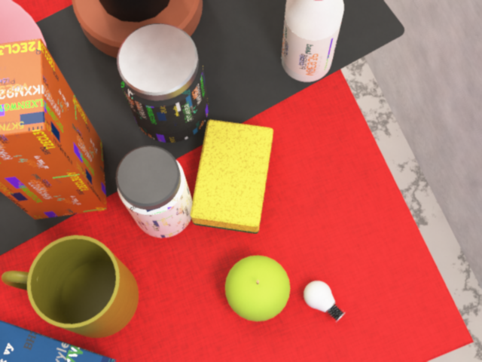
spatial distance the mug at <79, 286> to the bulb at <321, 299>	23.6 centimetres
estimated depth of the jar at <154, 191>	56.3 centimetres
the bulb at <321, 299> distance to camera	62.0 centimetres
the sponge at <232, 176> depth estimate	65.0 centimetres
depth reading for the mug at <79, 286>	64.9 centimetres
range to the spot at <105, 14>	70.7 centimetres
